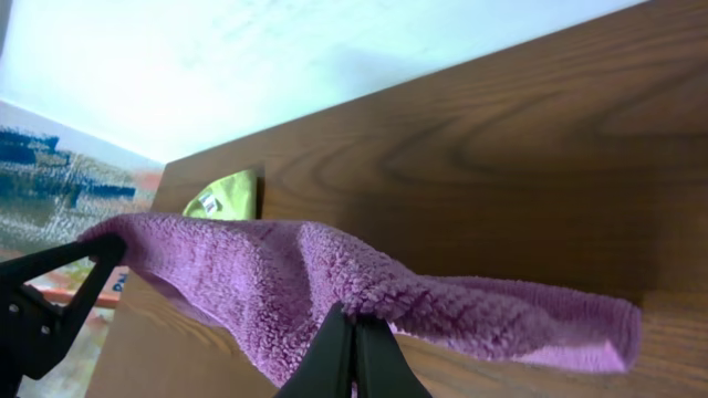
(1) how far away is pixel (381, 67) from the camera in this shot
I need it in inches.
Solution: 18.0
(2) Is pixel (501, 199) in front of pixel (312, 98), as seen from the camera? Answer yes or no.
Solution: Yes.
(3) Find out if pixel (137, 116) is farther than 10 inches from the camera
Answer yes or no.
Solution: Yes.
